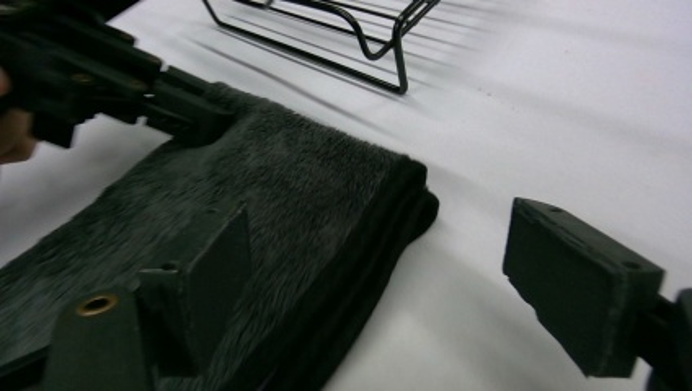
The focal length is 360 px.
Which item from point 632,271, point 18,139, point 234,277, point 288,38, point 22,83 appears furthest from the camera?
point 288,38

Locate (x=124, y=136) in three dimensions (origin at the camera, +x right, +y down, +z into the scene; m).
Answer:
(-0.151, -0.041, 0.241)

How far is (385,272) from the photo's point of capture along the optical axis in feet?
0.44

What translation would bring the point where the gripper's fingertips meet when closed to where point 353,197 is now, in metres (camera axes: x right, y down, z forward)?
(-0.006, -0.005, 0.028)

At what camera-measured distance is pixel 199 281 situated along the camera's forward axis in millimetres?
68

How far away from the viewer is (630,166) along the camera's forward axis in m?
0.14

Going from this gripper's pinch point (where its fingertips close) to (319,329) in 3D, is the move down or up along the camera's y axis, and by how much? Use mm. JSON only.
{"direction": "down", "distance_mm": 40}

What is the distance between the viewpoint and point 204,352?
0.231ft

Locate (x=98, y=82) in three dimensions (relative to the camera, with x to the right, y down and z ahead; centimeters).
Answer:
(-11.0, -5.1, 15.7)

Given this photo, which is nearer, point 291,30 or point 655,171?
point 655,171

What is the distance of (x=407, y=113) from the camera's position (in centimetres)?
18.8

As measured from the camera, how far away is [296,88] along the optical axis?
0.22 meters

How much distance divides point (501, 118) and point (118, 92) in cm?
18.2

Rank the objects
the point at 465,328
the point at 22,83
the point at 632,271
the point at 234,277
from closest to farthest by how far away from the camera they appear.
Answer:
the point at 632,271 → the point at 234,277 → the point at 465,328 → the point at 22,83

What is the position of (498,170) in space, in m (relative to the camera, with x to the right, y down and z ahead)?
(0.067, -0.011, 0.155)

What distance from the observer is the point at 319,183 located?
0.15 m

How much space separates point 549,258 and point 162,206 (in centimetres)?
15.8

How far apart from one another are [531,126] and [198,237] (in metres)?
0.15

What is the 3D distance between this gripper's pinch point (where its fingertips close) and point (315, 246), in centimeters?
3.2

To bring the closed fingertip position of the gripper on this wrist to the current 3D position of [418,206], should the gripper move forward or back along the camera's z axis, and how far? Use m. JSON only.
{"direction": "forward", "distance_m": 0.029}

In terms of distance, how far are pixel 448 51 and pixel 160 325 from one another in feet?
0.66

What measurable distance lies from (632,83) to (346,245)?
0.15 meters

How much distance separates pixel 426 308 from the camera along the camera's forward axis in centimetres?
13.1

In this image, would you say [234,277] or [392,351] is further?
[392,351]

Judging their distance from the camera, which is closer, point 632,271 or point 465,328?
point 632,271

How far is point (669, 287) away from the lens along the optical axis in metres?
0.12
